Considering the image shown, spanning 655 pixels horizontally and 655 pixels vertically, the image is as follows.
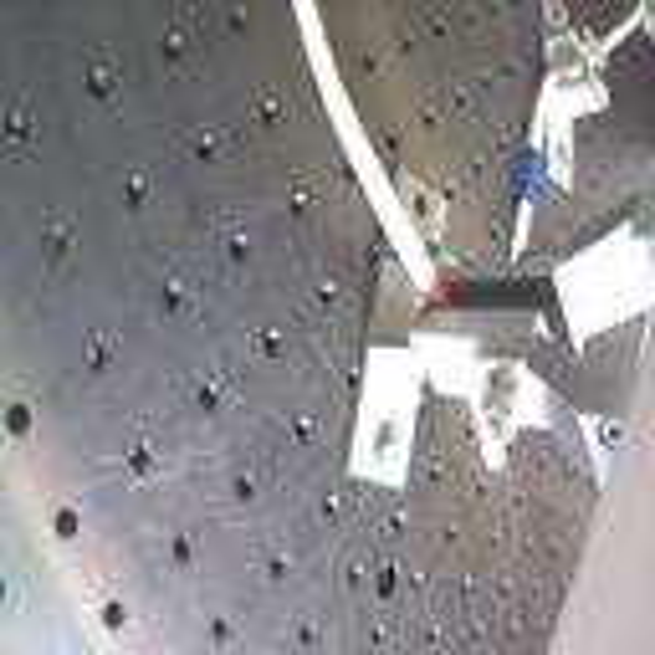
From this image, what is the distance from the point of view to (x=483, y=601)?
238 mm

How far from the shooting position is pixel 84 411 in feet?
0.430

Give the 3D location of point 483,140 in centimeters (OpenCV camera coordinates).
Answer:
(7.5, -6.5, 23.7)

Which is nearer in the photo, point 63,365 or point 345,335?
point 63,365

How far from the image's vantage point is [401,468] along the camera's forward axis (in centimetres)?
19.8

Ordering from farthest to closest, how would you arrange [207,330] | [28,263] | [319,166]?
1. [319,166]
2. [207,330]
3. [28,263]

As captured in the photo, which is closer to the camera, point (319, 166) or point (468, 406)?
point (319, 166)

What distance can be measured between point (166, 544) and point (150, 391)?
0.110ft

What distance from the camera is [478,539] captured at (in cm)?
23.4

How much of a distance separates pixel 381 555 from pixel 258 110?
0.128m

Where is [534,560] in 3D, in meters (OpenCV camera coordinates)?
(0.115, 0.095, 0.267)

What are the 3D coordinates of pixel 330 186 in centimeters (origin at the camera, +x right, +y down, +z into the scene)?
(0.2, -3.6, 18.1)

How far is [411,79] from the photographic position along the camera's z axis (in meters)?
0.207

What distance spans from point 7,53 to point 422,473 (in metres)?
0.181

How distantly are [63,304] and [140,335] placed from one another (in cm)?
2.2

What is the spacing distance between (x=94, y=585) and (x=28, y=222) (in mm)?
74

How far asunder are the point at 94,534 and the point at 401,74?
0.544 feet

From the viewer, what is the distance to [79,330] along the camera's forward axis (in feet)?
0.428

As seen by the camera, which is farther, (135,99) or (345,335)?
(345,335)

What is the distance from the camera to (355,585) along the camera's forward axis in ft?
0.617

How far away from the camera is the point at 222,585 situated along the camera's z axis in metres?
0.155

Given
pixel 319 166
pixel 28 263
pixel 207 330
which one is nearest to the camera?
pixel 28 263

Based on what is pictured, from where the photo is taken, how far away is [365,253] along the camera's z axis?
191 millimetres
